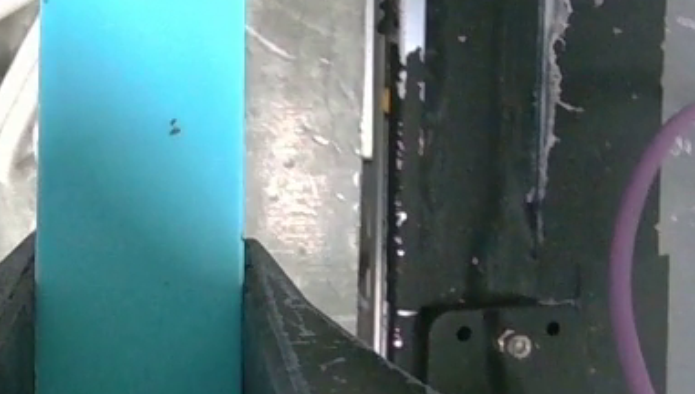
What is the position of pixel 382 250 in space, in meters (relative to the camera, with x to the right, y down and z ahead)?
(0.012, 0.022, 0.333)

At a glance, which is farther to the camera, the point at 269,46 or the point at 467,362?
the point at 467,362

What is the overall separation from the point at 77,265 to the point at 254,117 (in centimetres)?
19.8

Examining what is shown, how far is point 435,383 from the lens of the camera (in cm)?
33.9

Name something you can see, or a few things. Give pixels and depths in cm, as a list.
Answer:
- teal rectangular socket block [139,77]: 11.3 cm

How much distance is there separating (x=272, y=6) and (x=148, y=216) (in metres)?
0.203

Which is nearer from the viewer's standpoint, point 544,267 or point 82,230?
point 82,230

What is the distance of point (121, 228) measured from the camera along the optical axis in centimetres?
11.3

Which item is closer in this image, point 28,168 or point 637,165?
point 28,168

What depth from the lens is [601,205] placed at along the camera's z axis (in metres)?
0.358

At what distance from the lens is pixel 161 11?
0.113 m

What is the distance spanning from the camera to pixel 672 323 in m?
0.381

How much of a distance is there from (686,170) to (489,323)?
111 mm

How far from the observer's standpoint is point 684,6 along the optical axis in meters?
0.362

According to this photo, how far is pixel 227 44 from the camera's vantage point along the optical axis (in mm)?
117

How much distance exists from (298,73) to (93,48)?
0.660ft

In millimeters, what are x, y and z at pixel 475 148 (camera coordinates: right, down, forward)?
(50, -20, 339)

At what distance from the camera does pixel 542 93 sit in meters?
0.343
